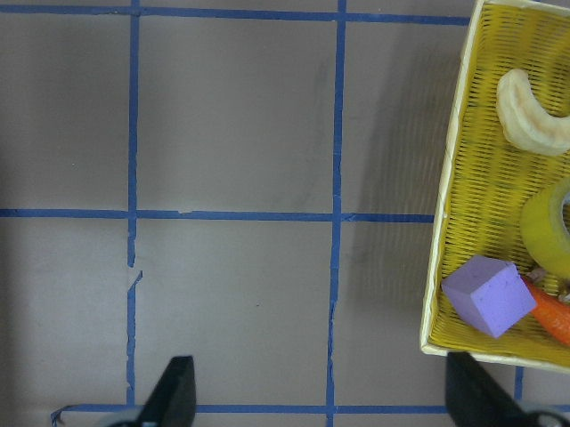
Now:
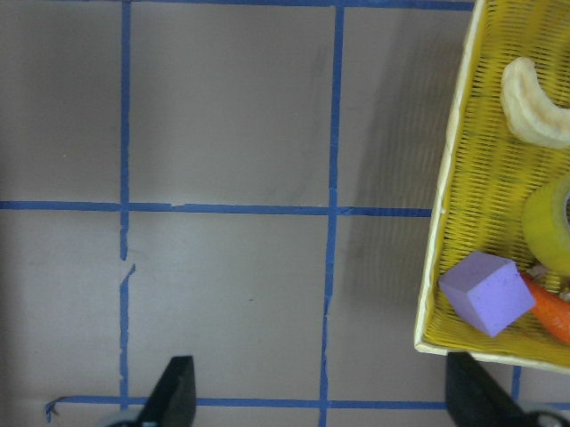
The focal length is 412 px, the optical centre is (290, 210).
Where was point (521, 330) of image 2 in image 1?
[522, 333]
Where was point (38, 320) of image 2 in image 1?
[45, 328]
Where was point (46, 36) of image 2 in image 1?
[58, 49]
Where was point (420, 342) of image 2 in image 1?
[426, 343]
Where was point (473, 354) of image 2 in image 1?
[475, 355]
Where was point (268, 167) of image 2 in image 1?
[274, 175]
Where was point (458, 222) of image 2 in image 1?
[459, 228]
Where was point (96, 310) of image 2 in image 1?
[103, 318]
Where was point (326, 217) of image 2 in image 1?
[330, 223]
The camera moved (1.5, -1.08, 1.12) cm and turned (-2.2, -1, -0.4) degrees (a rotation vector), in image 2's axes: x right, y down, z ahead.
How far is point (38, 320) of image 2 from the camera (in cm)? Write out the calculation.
Same point in image 1: (45, 328)
Lens distortion: small
With the camera's turn undone = (45, 328) rotated by (2.2, 1, 0.4) degrees = (56, 308)
Shift in x = 56 - 38 = 18 px
Pixels from centre = 56 - 290 = -234 px
Depth = (focal length × move right - pixels from centre × move ahead) / shift = (412 × 1.5 - (-234) × 1.12) / 18 = (618 - (-262.08)) / 18 = 880.08 / 18 = 48.9 cm
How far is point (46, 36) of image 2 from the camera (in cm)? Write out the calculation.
Same point in image 1: (58, 49)
Lens distortion: small
With the camera's turn undone = (58, 49) rotated by (2.2, 1, 0.4) degrees = (65, 31)
Shift in x = 65 - 46 = 19 px
Pixels from centre = 65 - 290 = -225 px
Depth = (focal length × move right - pixels from centre × move ahead) / shift = (412 × 1.5 - (-225) × 1.12) / 19 = (618 - (-252)) / 19 = 870 / 19 = 45.8 cm
